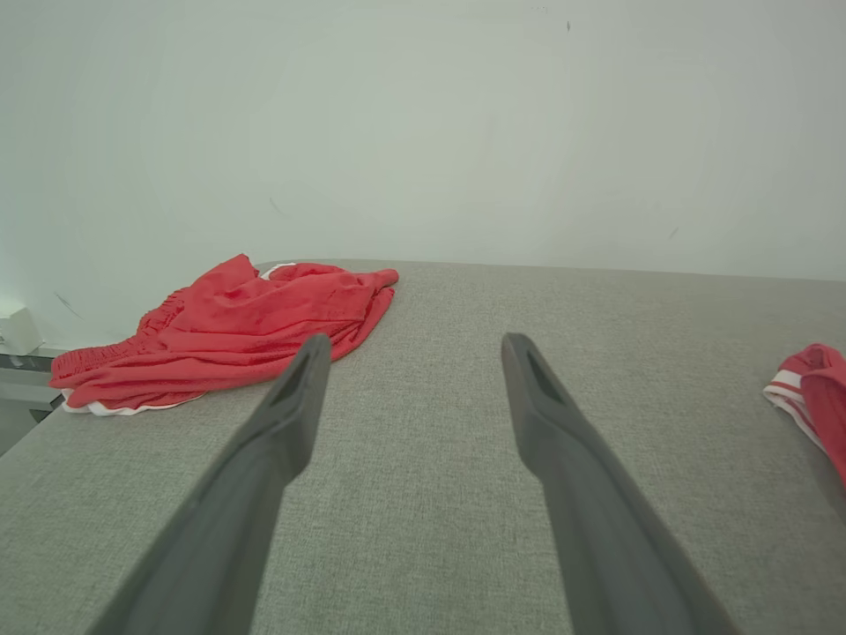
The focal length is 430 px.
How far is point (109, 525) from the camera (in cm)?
21.7
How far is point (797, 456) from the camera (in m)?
0.227
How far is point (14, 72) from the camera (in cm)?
59.2
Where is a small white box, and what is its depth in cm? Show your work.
Pixel: (6, 326)
Opposite edges: (1, 299), (14, 354)
Span in pixels = √((14 - 1)² + (354 - 299)²) = 57 px
Physical span ≈ 11.1 cm
Distance from the camera = focal length × physical span / span in pixels = 430 × 11.1 / 57 = 83.7 cm
